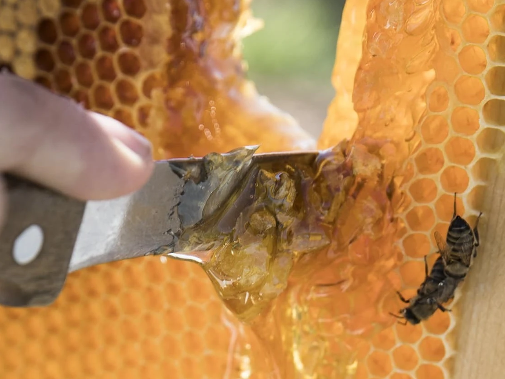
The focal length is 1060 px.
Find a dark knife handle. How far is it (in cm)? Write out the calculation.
Pixel: (28, 234)
Opposite edges: (18, 306), (46, 189)
Apparent size = √((46 - 18)² + (306 - 189)²) = 120 px
Physical size ≈ 2.0 cm
Depth = focal length · physical size / apparent size = 1060 · 2.0 / 120 = 17.7 cm
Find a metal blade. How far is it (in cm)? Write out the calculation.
Pixel: (173, 208)
Opposite edges: (72, 253), (313, 152)
Apparent size = √((313 - 72)² + (253 - 152)²) = 261 px
Physical size ≈ 5.1 cm
Depth = focal length · physical size / apparent size = 1060 · 5.1 / 261 = 20.7 cm
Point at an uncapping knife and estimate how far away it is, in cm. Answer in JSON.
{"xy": [118, 223], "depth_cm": 19.5}
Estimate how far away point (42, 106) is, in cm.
15.2
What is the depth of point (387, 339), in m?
0.257
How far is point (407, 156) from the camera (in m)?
0.244
